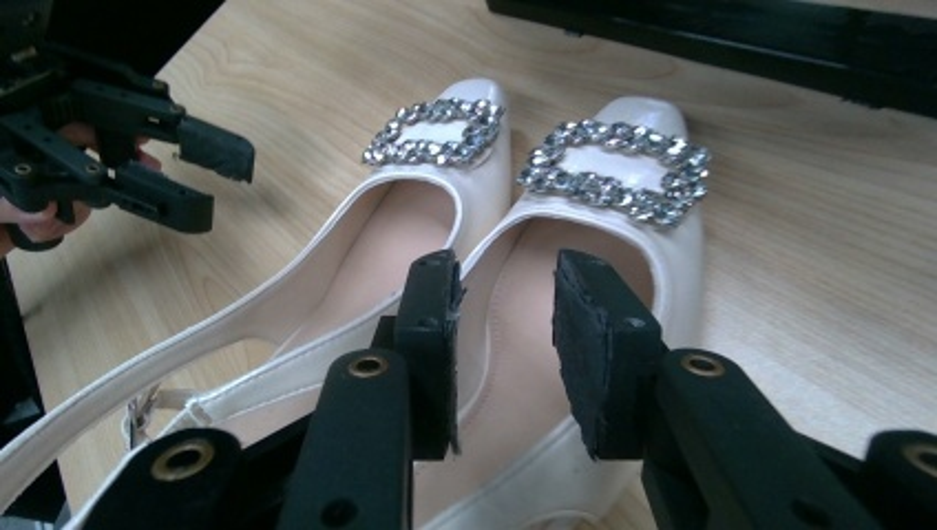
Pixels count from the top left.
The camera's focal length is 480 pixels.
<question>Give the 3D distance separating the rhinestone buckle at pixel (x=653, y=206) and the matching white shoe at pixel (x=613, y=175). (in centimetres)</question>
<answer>1.8 centimetres</answer>
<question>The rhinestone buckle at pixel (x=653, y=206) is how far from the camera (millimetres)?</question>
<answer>143 millimetres</answer>
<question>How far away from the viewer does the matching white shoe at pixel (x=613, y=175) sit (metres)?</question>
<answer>0.153 metres</answer>
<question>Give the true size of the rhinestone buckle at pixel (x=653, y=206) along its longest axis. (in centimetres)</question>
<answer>5.6 centimetres</answer>
